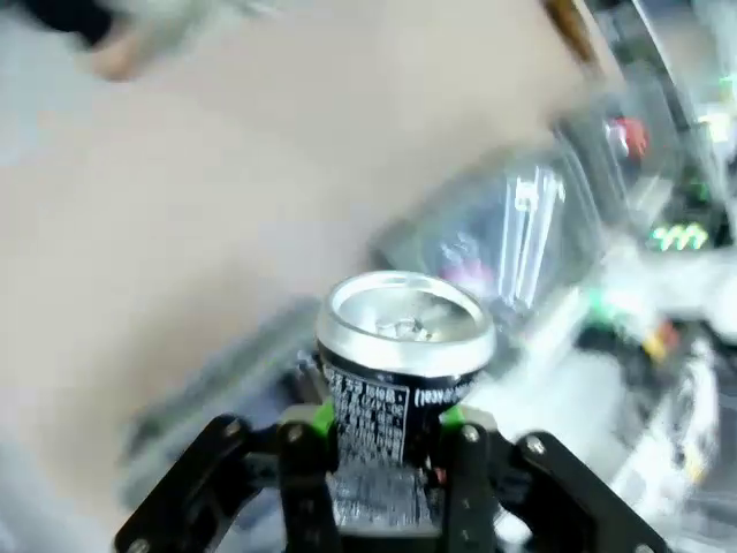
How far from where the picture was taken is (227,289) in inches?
16.86

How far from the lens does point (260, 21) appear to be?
1.381 ft

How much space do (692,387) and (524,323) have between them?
918mm

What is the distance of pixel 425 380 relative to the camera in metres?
0.098

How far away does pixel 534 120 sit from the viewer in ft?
1.962

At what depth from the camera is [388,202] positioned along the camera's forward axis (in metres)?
0.500

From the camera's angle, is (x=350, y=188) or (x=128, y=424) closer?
(x=128, y=424)

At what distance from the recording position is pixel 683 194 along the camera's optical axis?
5.402 ft

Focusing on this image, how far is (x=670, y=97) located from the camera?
1.370 m

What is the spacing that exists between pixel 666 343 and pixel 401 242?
3.014ft

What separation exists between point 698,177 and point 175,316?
88.21 inches

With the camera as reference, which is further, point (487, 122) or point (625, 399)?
point (625, 399)

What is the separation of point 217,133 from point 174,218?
0.103 meters

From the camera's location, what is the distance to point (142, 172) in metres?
0.384

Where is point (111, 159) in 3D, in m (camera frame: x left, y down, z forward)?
(0.271, -0.130, 0.369)

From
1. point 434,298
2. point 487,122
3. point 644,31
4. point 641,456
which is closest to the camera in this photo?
point 434,298

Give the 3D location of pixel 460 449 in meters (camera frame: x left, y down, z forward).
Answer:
(-0.023, 0.042, 0.098)

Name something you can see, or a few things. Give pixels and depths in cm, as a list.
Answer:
- dark can (402,345): 10.0 cm
